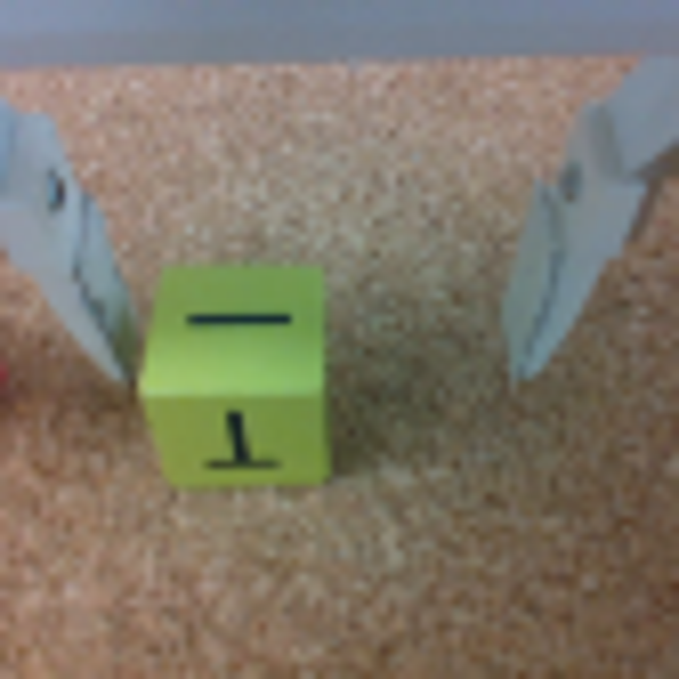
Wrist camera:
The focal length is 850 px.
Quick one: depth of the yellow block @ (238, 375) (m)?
~0.153 m
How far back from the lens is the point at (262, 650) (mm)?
~156 mm
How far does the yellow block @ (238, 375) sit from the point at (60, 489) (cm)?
~5.3 cm
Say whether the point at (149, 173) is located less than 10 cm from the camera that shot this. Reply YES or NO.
NO
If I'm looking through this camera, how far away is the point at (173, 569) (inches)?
~6.6 in
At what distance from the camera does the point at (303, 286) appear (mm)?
~167 mm
